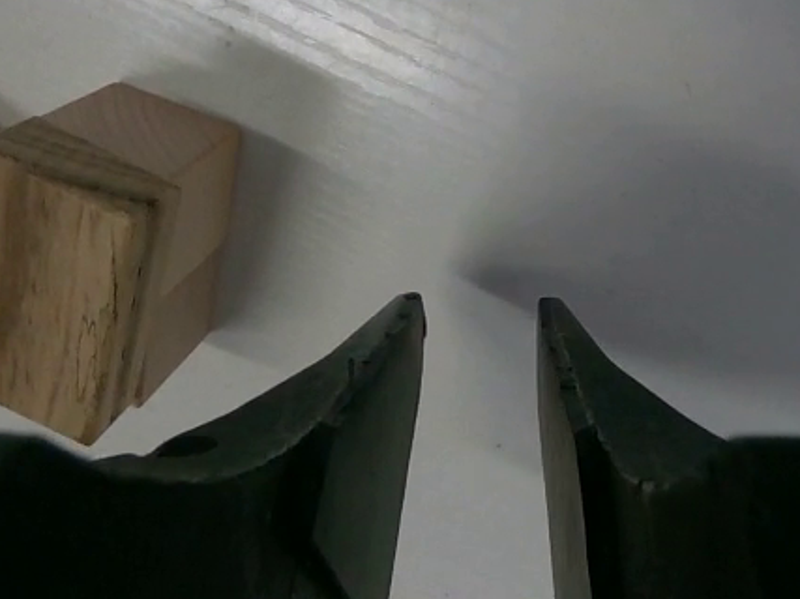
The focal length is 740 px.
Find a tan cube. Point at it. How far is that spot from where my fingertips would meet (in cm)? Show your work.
Where the fingertips would meet: at (477, 314), depth ≈ 14.9 cm
Tan cube: at (100, 199), depth ≈ 12.2 cm
Forward = object depth - fingertip depth = 12.2 - 14.9 = -2.7 cm
Right of the fingertips ≈ -6.2 cm
Down from the fingertips ≈ -2.2 cm
Distance = sqrt(forward^2 + right^2 + down^2) = sqrt((-2.7)^2 + (-6.2)^2 + (-2.2)^2) = 7.1 cm
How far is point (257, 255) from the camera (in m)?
0.172
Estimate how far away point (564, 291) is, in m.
0.160
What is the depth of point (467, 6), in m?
0.136
